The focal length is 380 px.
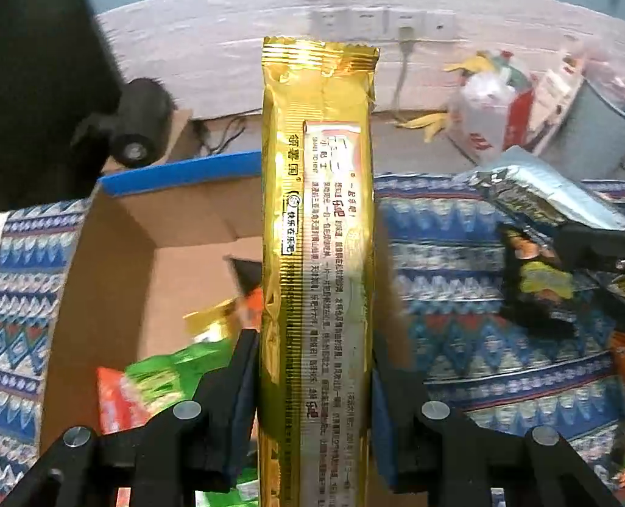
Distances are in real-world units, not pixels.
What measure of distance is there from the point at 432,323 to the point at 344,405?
0.23 metres

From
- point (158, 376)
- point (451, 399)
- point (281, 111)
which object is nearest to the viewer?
point (281, 111)

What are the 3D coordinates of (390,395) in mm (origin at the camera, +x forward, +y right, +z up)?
(85, 19, -35)

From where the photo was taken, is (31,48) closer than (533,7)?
Yes

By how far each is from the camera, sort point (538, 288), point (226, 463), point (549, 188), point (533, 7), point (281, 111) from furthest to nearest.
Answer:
point (533, 7)
point (538, 288)
point (549, 188)
point (281, 111)
point (226, 463)

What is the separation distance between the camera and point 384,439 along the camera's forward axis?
0.252 ft

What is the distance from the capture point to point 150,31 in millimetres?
707

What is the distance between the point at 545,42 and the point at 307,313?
100.5 centimetres

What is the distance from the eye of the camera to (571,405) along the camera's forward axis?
0.27 m

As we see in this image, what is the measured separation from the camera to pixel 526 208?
6.36 inches

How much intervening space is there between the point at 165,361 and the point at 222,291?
104 mm

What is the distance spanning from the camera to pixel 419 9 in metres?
0.68

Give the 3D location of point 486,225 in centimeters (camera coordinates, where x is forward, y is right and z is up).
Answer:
(35.3, 17.8, 2.8)

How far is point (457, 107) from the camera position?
745 millimetres

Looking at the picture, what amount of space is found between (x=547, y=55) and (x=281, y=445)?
3.430 ft

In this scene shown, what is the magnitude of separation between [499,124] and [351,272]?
75.3 centimetres

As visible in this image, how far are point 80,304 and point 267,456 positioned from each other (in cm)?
22.0

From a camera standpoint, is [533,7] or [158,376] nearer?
[158,376]

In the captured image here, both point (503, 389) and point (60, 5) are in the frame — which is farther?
point (60, 5)

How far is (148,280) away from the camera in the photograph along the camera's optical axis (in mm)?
346

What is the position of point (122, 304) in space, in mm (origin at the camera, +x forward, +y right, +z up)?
(296, -166, -45)

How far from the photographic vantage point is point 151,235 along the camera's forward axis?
34.9cm

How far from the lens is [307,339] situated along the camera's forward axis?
0.310ft
